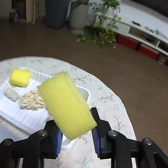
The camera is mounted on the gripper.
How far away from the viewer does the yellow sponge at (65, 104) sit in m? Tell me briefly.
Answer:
Roughly 0.085 m from the viewpoint.
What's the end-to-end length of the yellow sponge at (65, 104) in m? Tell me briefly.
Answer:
About 0.051 m, I think.
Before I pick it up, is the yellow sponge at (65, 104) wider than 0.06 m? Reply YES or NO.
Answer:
NO.
